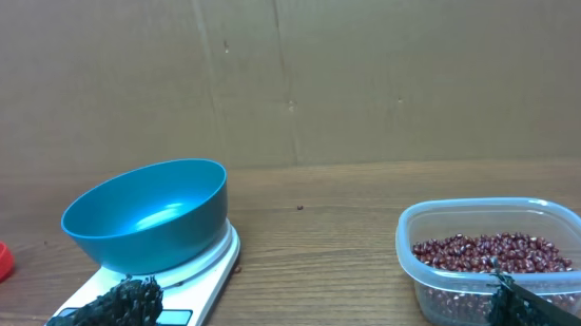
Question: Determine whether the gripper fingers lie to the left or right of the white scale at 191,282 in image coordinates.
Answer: right

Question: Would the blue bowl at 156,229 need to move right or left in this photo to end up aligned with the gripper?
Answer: right

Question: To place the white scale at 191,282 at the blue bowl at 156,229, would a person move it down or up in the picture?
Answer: up

